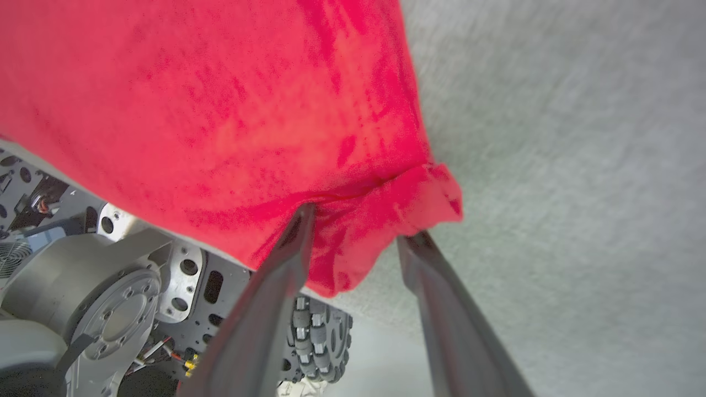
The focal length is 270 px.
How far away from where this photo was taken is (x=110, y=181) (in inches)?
5.56

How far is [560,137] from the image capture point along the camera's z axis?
0.09 m

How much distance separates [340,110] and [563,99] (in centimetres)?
7.5

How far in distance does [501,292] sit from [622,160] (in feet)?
0.23

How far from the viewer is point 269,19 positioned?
0.303 ft

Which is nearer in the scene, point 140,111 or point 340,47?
point 340,47

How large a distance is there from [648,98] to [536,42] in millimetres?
40

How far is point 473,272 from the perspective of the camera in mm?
122

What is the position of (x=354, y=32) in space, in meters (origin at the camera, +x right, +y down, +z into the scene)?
(0.001, -0.055, 0.090)

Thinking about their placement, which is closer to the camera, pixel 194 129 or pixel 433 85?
pixel 433 85

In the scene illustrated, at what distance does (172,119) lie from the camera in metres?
0.12

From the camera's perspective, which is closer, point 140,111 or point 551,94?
point 551,94

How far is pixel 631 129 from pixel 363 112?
0.09 metres

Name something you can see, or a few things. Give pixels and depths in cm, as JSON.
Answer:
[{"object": "garment", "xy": [220, 110], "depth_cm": 11.0}]

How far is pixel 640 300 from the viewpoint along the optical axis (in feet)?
0.33

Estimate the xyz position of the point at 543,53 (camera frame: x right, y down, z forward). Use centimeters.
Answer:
(6.1, -4.5, 8.3)

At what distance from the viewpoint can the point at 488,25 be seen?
0.273 feet

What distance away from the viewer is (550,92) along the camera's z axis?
87 millimetres
